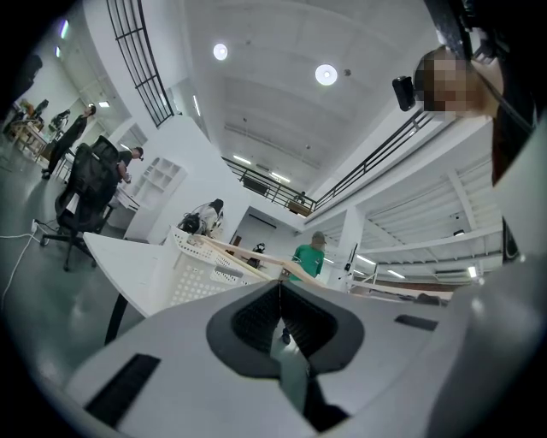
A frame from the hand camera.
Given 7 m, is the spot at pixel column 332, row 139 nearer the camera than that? Yes
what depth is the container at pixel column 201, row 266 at ~24.7 cm
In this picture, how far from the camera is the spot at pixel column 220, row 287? ~28.4 cm
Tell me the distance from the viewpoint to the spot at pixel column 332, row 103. ~322.2 cm
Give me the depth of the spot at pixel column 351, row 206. ~211.3 cm
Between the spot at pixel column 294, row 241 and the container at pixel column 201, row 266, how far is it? ~525.8 cm
